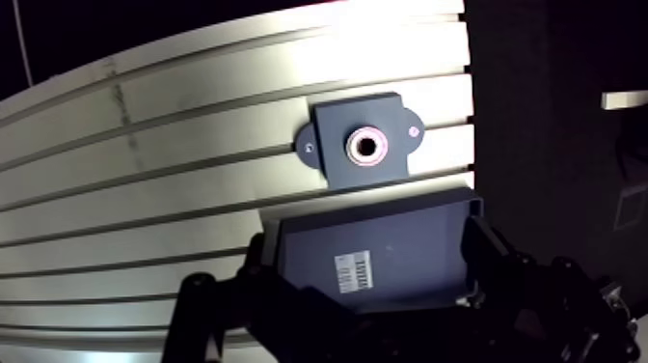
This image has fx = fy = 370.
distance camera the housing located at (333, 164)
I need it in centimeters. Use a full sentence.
The housing located at (333, 164) appears at a camera distance of 31.8 centimeters.

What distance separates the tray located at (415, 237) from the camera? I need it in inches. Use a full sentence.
In camera coordinates, the tray located at (415, 237) has a depth of 14.6 inches.

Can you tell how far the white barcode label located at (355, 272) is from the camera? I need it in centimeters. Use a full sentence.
The distance from the camera to the white barcode label located at (355, 272) is 38.5 centimeters.

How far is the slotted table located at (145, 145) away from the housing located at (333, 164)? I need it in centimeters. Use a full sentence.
The direct distance between the slotted table located at (145, 145) and the housing located at (333, 164) works out to 18.0 centimeters.

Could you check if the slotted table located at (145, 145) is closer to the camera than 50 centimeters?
Yes.

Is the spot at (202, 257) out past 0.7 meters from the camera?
No.

